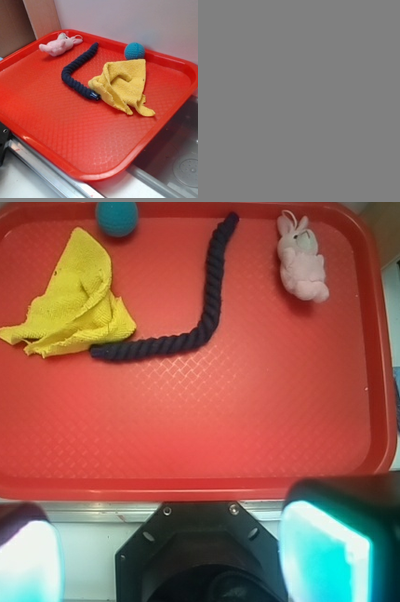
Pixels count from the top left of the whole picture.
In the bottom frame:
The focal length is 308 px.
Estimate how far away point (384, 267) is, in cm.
30.3
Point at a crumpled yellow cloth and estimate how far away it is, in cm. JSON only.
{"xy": [77, 303], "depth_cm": 28.1}
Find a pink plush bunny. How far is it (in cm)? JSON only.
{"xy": [301, 258], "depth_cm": 27.6}
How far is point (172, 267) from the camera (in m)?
0.305
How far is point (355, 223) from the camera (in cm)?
30.1
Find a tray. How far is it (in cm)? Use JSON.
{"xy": [170, 430], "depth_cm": 29.2}
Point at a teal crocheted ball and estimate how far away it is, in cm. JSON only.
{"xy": [116, 211], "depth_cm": 27.7}
